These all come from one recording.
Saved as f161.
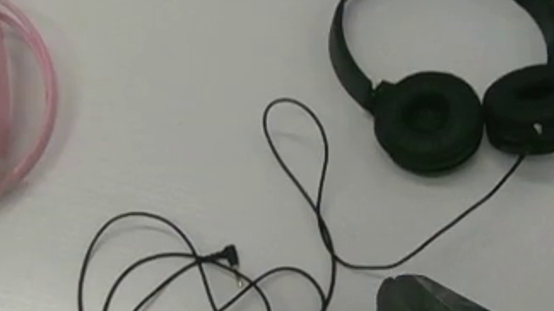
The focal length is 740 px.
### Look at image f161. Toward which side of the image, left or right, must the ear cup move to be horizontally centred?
Left

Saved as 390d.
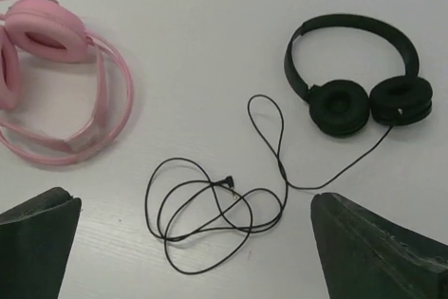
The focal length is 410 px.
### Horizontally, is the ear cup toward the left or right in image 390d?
Right

